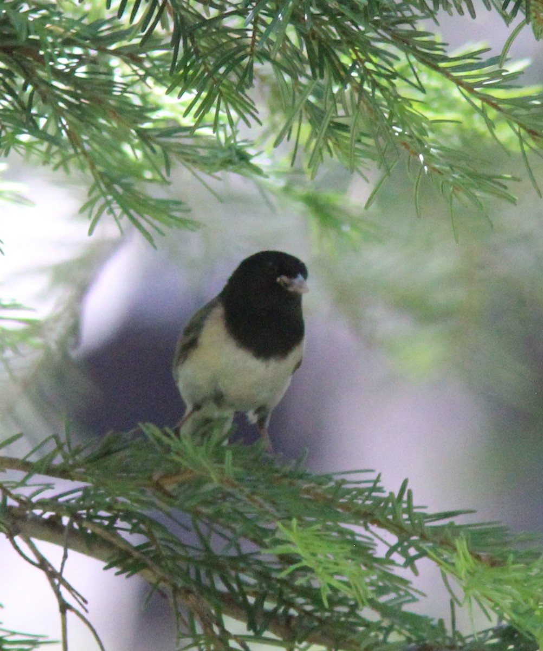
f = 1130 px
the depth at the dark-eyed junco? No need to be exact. approximately 56 cm
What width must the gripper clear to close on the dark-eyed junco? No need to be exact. approximately 6 cm
